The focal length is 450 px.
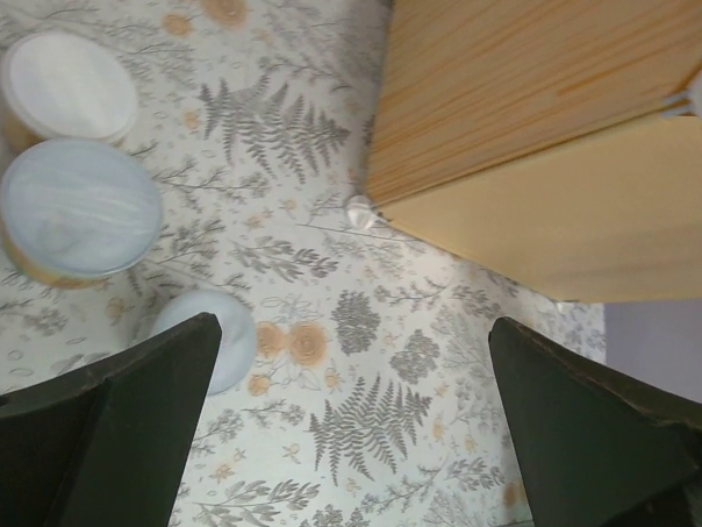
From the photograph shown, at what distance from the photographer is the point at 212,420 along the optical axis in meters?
0.35

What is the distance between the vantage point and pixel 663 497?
0.06 meters

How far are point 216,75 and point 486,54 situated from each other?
0.23 metres

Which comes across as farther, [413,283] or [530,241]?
[413,283]

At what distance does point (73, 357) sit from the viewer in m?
0.30

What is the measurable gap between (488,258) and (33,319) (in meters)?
0.44

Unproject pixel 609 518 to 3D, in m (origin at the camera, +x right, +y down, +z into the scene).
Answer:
(0.046, 0.045, 0.077)

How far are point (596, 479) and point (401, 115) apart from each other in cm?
41.3

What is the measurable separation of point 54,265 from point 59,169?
0.05 m

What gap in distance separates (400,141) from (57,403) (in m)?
0.40

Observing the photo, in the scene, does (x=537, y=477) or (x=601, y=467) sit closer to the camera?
(x=601, y=467)

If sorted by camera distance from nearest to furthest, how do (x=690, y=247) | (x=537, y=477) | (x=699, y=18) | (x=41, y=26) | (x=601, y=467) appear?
1. (x=601, y=467)
2. (x=537, y=477)
3. (x=699, y=18)
4. (x=41, y=26)
5. (x=690, y=247)

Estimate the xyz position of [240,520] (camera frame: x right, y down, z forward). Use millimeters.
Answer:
(-86, 200, 348)

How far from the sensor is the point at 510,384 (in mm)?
130

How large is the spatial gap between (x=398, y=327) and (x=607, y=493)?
40.0 centimetres

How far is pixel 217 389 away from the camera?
284 mm

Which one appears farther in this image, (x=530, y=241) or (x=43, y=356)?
(x=530, y=241)

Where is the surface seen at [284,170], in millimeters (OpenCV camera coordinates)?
(-61, -86, 419)

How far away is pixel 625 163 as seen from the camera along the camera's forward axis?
29.3cm

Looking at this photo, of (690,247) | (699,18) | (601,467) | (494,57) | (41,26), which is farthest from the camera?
(690,247)

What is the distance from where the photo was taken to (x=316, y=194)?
1.435 feet

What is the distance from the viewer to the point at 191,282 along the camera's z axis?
35.3 centimetres

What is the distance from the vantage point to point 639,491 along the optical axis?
0.07 m
